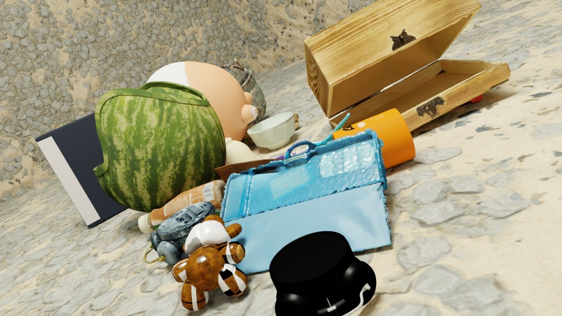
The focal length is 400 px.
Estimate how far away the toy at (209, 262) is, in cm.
46.8
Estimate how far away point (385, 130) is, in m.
0.561
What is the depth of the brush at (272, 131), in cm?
106.3
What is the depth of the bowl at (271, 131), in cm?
95.0
